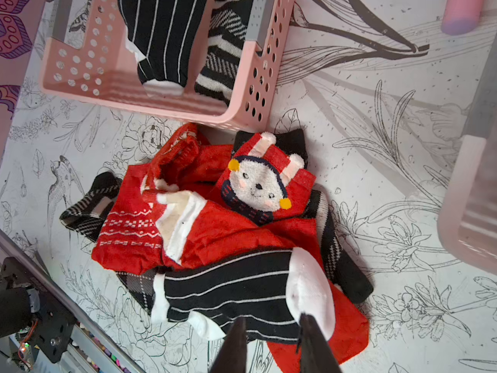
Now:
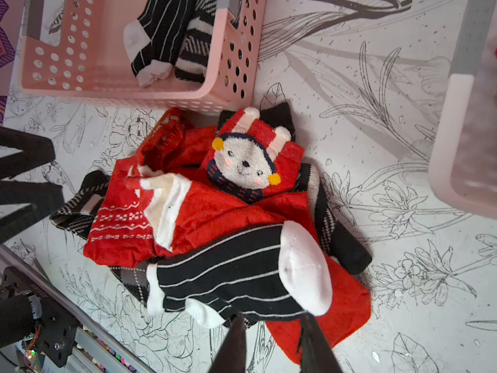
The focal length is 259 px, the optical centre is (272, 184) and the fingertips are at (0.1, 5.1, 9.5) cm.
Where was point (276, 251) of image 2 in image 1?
[284, 276]
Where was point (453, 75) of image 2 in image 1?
[467, 135]
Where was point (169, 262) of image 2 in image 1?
[177, 275]
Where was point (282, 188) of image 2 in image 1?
[292, 213]
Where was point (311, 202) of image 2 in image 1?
[319, 230]
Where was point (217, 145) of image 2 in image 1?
[233, 166]
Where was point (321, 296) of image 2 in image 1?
[324, 324]
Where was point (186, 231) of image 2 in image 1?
[196, 246]
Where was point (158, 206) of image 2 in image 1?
[171, 220]
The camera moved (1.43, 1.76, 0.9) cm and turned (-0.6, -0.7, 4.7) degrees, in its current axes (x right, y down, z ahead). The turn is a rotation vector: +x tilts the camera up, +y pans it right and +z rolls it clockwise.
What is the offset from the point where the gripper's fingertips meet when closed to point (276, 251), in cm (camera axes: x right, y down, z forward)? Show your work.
Same point in image 1: (284, 276)
Lens distortion: small, but non-square pixels can throw off triangulation
Depth by eye ≈ 19.6 cm
Right of the camera ≈ 0.3 cm
Down from the camera ≈ 4.7 cm
From the fingertips = (right, down, depth) - fingertips = (0.3, 4.7, 19.6) - (0.1, 5.1, 9.5) = (0.2, -0.4, 10.1) cm
Between the fingers? no
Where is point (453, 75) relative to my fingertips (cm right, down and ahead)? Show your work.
Same point in image 1: (467, 135)
Lens distortion: small, but non-square pixels can throw off triangulation
Depth by eye ≈ 13.6 cm
Right of the camera ≈ 9.5 cm
Down from the camera ≈ -5.4 cm
From the fingertips = (right, down, depth) - fingertips = (9.5, -5.4, 13.6) - (0.1, 5.1, 9.5) = (9.4, -10.5, 4.1) cm
Between the fingers? no
